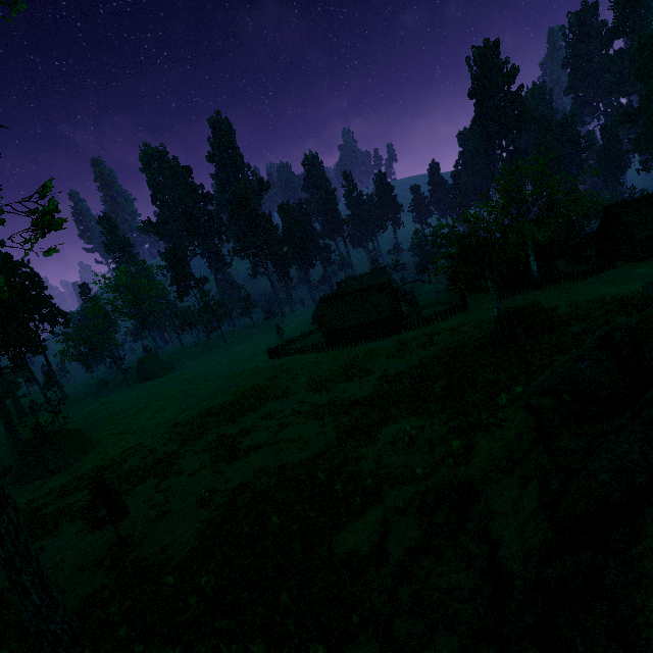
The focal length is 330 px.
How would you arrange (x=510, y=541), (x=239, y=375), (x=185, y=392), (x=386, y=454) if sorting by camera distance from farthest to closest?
(x=185, y=392), (x=239, y=375), (x=386, y=454), (x=510, y=541)

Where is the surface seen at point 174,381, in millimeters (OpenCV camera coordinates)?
(-27191, 9796, 58594)

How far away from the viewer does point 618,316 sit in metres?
17.9

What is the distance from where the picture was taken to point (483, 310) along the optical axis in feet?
131

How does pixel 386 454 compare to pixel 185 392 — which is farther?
pixel 185 392

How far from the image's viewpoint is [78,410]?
197ft

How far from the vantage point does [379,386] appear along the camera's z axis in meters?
26.6

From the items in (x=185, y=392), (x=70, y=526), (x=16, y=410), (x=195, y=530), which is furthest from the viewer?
(x=16, y=410)

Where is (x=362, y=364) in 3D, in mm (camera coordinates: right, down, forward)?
(3907, 4127, 35219)

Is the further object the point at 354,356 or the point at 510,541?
the point at 354,356

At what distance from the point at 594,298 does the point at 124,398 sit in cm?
6665

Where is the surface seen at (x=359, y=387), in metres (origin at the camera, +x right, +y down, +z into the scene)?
(2.90, 5.31, 28.55)

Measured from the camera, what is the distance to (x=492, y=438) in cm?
836

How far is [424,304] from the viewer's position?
62031 millimetres

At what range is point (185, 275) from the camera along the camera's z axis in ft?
251

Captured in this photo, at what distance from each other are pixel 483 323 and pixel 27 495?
4604cm

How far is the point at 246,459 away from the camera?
21.0m

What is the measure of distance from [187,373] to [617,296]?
208ft

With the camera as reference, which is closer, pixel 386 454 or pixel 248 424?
pixel 386 454

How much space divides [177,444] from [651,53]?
11544cm

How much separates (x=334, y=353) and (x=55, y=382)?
207 ft

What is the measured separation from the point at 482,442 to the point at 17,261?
85292mm

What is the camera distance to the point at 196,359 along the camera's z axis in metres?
73.9
